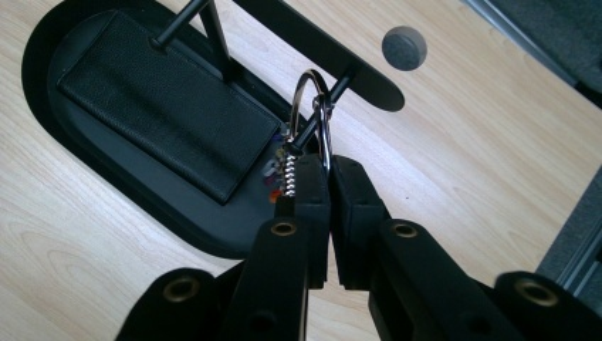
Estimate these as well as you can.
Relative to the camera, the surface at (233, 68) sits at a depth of 29 cm.
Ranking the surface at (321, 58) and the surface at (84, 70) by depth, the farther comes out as the surface at (84, 70).
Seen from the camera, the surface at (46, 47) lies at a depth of 28 cm.
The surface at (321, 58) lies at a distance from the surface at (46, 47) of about 29 cm.
